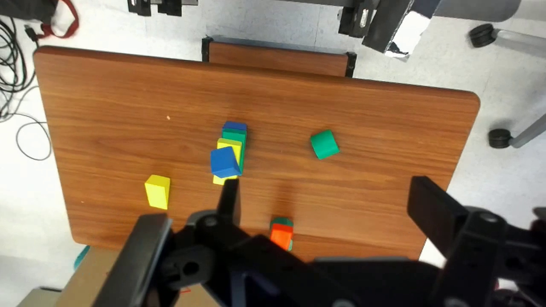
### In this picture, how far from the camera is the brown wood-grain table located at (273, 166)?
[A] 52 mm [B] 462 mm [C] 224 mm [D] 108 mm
B

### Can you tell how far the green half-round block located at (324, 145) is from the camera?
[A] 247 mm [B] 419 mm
B

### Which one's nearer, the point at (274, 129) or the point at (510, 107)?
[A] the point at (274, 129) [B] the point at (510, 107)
A

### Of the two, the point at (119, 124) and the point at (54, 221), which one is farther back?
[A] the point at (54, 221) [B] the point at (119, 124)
A

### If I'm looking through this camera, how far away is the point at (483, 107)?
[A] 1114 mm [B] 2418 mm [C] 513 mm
A

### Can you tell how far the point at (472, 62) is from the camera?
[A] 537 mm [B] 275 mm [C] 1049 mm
C

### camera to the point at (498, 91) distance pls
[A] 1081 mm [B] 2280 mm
A

